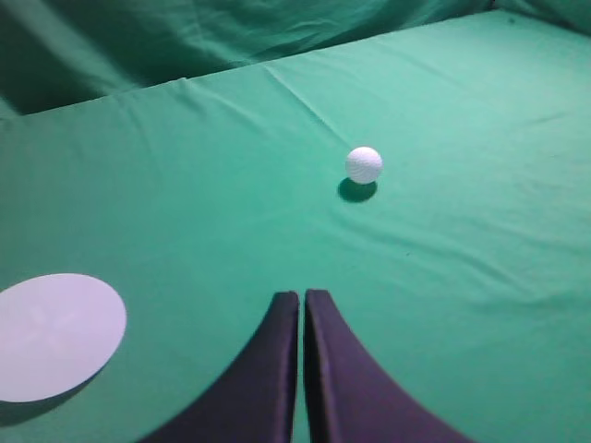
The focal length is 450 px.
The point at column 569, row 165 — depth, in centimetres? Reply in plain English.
The distance from the camera to the point at column 569, row 165 is 51.7 centimetres.
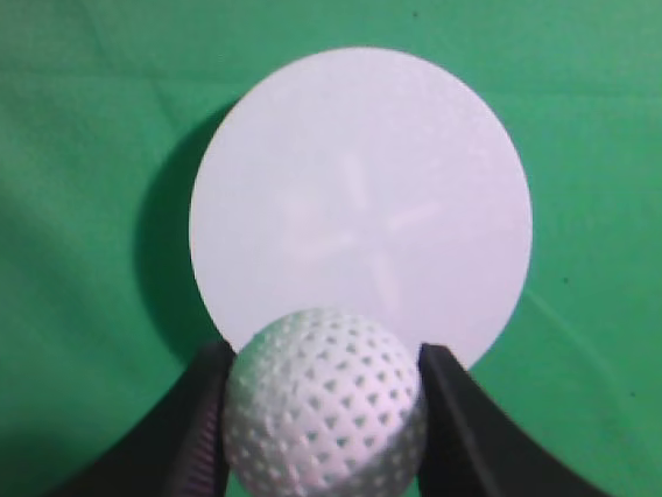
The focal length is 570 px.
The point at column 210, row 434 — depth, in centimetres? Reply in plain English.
The distance from the camera to the point at column 210, row 434 is 8.9 centimetres.
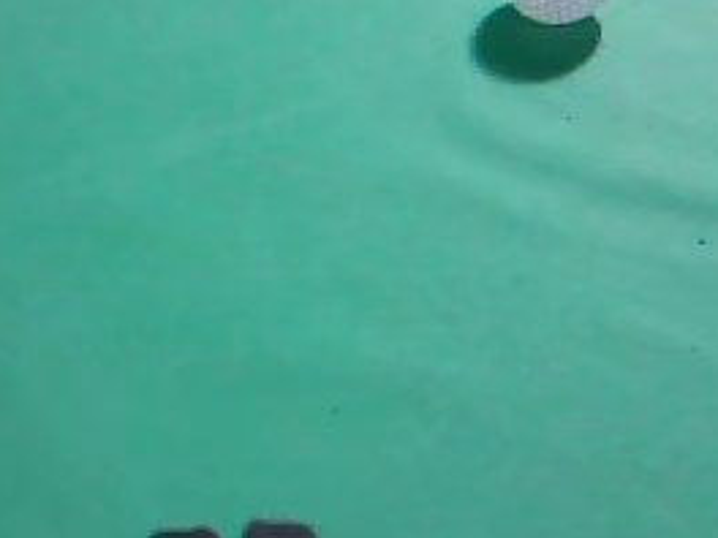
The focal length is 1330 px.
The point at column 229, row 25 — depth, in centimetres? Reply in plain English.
The distance from the camera to the point at column 229, row 25 is 47.6 centimetres.
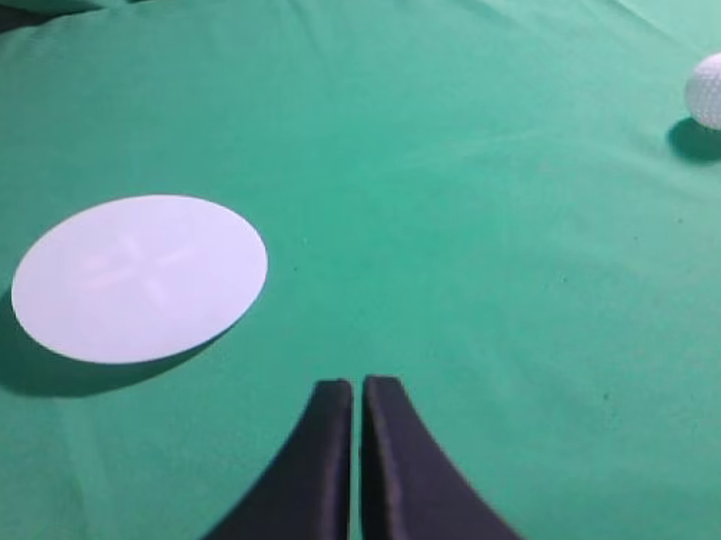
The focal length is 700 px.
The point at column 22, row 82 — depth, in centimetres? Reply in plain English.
The distance from the camera to the point at column 22, row 82 is 54.0 centimetres.
